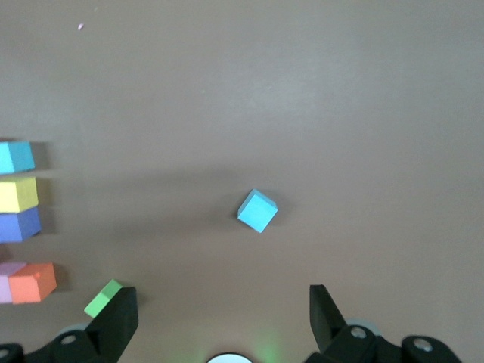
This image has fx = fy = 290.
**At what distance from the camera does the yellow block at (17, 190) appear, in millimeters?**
586

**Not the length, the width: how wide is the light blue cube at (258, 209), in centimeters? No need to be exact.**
7

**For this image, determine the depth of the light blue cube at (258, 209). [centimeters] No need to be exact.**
60

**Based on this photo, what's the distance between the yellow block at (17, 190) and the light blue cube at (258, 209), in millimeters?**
488

